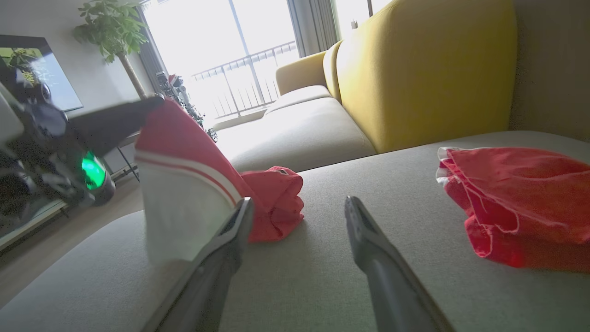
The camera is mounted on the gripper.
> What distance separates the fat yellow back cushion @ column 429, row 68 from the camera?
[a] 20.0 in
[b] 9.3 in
a
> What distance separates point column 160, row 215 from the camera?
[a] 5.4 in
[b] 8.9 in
b
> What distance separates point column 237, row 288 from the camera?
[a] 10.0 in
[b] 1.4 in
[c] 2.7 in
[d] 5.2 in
a
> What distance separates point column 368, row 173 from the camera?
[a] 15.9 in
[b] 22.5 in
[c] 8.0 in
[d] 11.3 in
a
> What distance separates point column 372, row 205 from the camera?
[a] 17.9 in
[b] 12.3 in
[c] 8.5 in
b
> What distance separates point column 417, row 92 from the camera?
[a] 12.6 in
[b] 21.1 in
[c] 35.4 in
b
